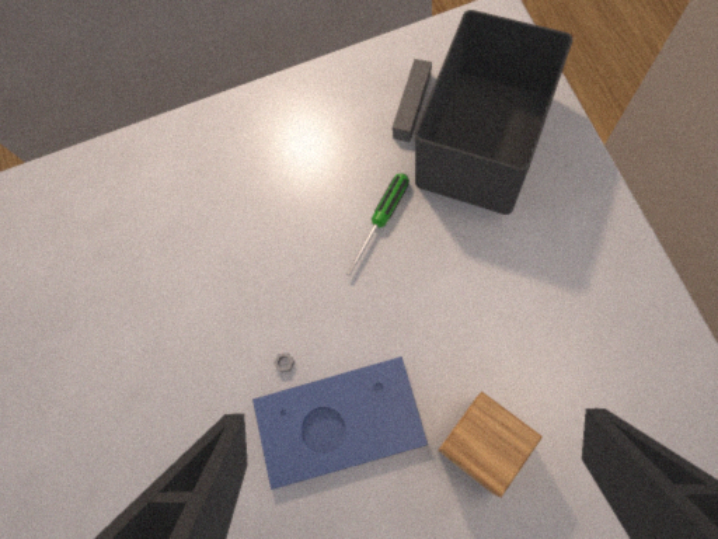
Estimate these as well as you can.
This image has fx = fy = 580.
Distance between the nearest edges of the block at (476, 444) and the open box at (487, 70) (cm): 14
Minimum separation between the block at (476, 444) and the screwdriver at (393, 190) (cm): 13
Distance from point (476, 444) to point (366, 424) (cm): 8
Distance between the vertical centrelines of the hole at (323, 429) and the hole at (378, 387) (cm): 5
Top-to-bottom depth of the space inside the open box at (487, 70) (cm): 7
